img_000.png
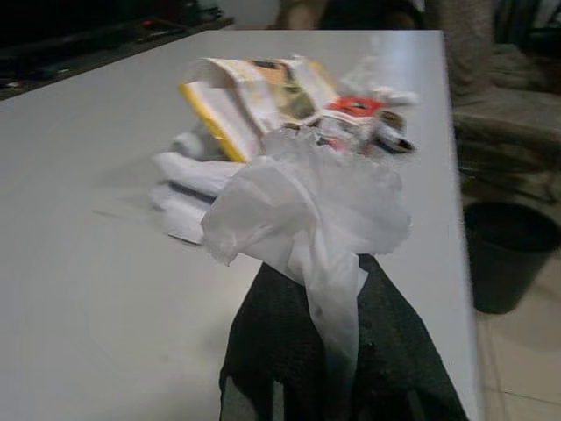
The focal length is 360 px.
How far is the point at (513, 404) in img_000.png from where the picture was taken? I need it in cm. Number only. 82.0
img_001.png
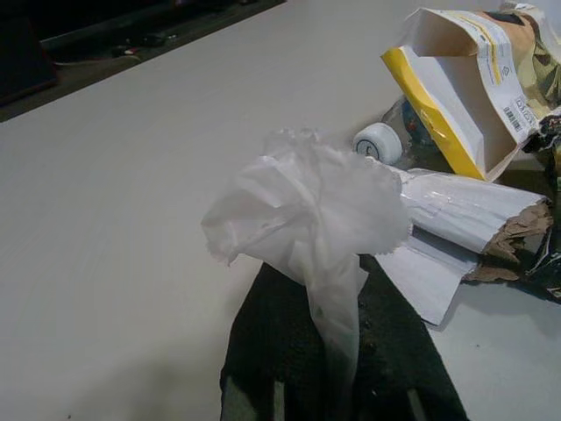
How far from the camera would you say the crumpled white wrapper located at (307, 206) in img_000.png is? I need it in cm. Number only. 7.4
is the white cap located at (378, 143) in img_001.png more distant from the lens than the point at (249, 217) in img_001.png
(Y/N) Y
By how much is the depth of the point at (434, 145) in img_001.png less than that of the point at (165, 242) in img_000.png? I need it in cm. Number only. 4.7
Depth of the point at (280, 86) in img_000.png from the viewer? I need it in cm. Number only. 35.6
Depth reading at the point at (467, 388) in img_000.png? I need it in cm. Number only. 16.6
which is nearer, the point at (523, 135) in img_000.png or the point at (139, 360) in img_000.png point at (139, 360) in img_000.png
